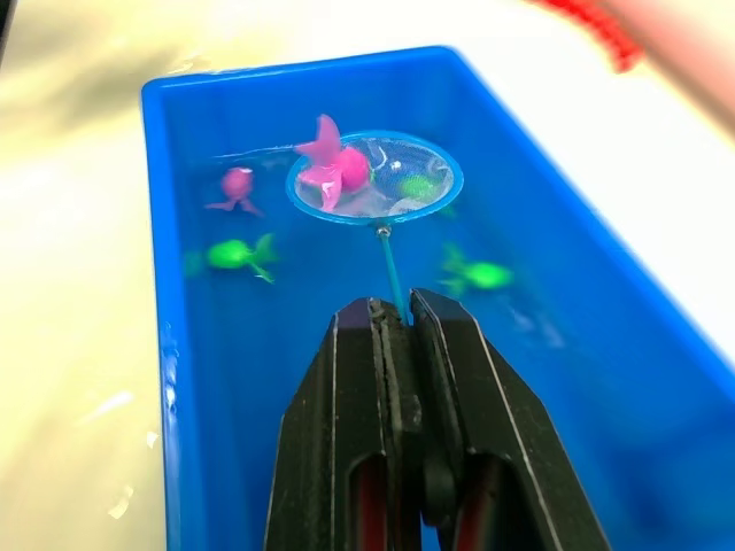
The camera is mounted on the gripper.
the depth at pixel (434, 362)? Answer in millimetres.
68
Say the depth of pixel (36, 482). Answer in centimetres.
21.2
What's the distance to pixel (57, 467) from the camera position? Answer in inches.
8.5
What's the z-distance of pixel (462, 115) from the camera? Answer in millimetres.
298
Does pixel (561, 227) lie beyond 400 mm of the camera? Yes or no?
No.
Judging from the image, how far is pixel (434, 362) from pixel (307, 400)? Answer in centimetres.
1.9
